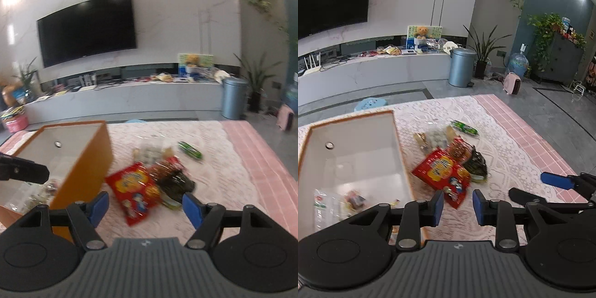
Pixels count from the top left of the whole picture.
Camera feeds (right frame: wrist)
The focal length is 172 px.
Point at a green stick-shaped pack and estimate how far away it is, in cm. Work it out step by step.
Location: (464, 128)
Edge pixels: (450, 122), (478, 134)
Size in the image = √((478 - 450)² + (134 - 122)²) = 30 px
Physical size ≈ 9.2 cm
Distance = focal length × physical size / size in the image = 172 × 9.2 / 30 = 52.7 cm
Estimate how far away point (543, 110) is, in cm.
171.1
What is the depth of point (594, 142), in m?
1.479
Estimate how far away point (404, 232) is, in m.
0.068
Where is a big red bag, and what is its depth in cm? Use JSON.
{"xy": [441, 171], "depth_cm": 36.2}
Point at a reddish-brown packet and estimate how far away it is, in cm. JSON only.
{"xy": [458, 149], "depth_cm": 43.4}
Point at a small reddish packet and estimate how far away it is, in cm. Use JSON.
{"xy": [354, 199], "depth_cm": 26.8}
